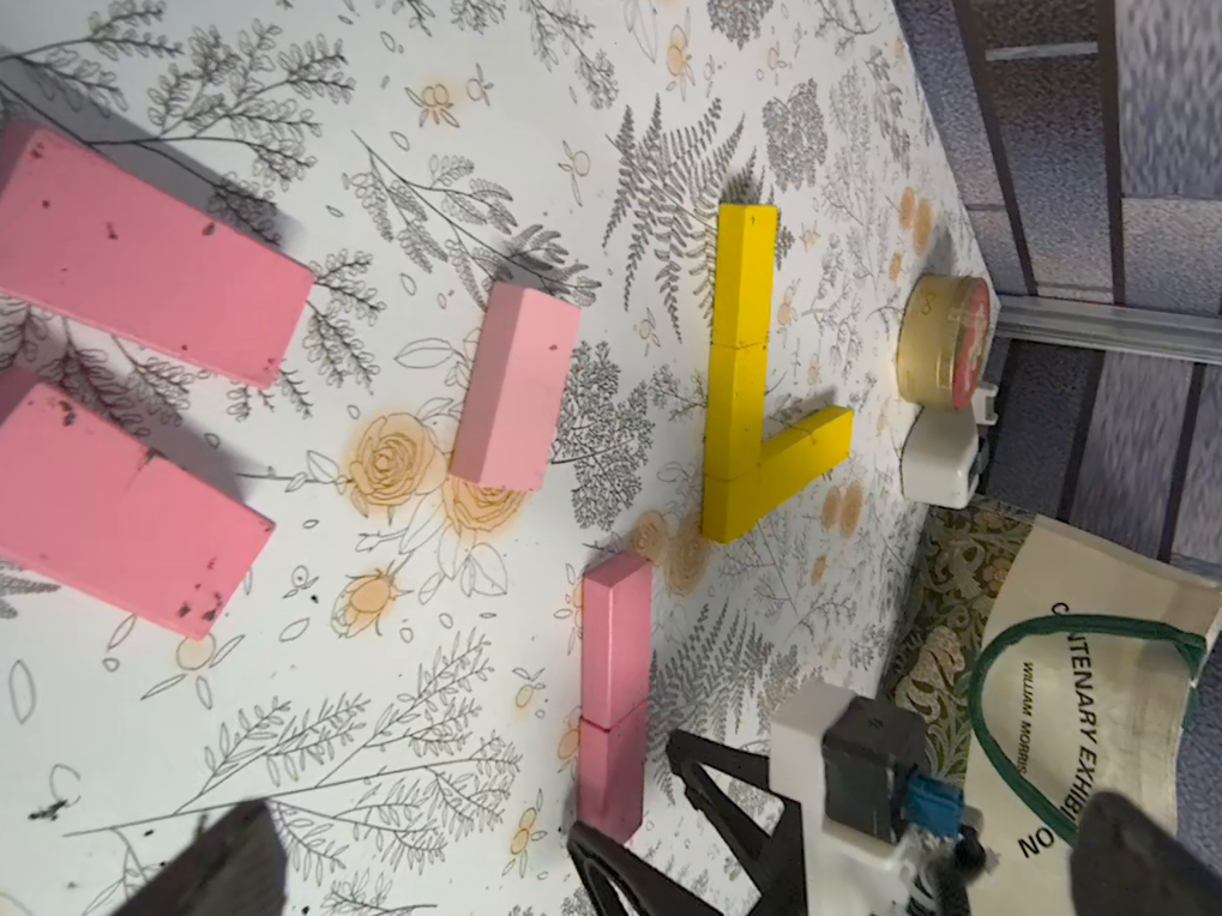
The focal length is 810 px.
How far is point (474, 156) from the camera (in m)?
0.242
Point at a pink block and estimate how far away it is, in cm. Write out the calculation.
Position in the image: (68, 236)
Opposite edges: (103, 328), (158, 190)
Size in pixels = √((158 − 103)² + (328 − 190)²) = 149 px
Real size ≈ 2.7 cm
Depth = focal length × real size / size in pixels = 810 × 2.7 / 149 = 14.7 cm
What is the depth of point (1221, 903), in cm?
7.3
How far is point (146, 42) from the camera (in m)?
0.167
